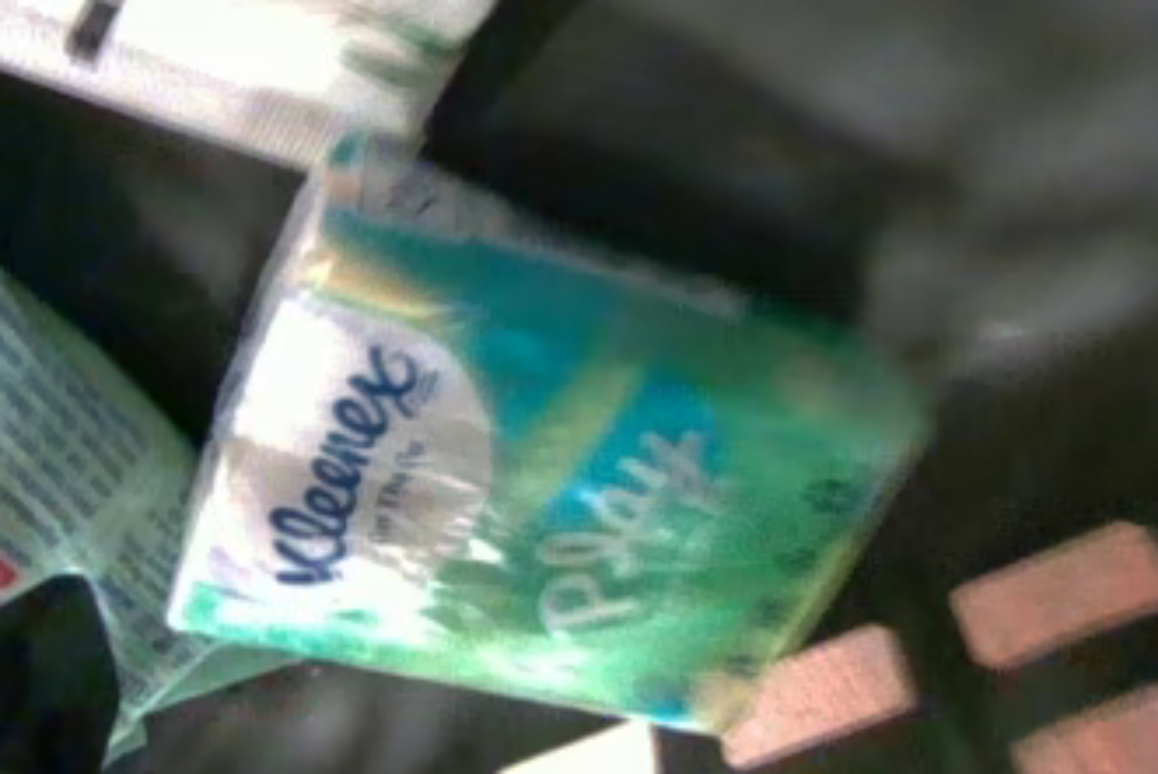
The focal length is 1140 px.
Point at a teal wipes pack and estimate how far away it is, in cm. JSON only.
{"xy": [561, 460], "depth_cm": 12.2}
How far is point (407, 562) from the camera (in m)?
0.123
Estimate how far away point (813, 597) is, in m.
0.139
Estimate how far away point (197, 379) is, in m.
0.150
